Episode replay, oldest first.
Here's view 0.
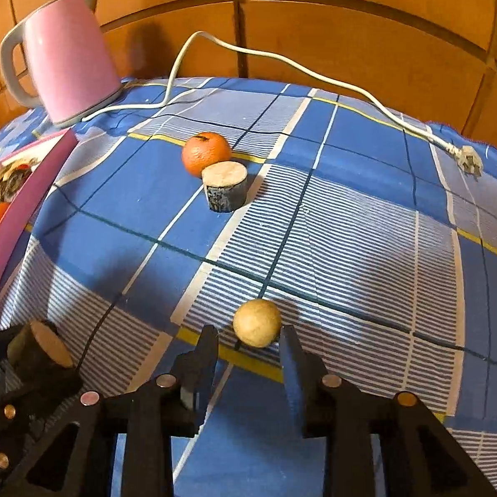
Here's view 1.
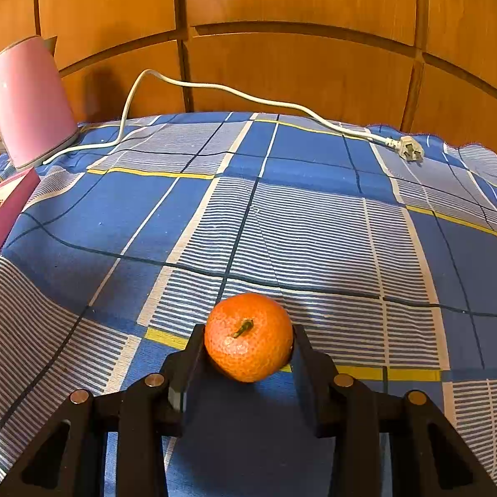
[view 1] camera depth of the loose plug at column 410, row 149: 25.1 centimetres
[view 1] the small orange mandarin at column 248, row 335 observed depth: 9.3 centimetres
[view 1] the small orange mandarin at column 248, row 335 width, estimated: 3.6 centimetres
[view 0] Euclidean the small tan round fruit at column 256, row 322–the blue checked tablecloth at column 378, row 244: 10.3 centimetres
